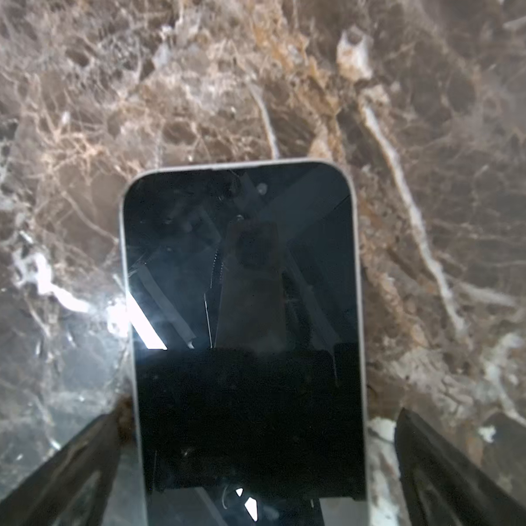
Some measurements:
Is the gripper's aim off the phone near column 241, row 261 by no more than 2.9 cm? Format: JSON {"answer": false}
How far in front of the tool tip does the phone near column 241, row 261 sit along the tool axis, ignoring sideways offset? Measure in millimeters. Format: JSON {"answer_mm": 26}
